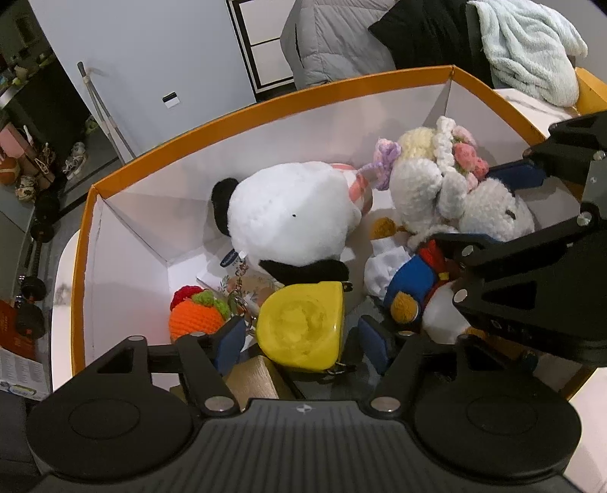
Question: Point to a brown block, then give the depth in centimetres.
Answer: (252,377), 12.9 cm

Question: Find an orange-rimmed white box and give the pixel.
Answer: (244,113)

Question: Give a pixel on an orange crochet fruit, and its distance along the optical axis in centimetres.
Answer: (197,315), 18.4 cm

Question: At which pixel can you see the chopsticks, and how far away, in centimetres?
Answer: I can't find the chopsticks in this picture.

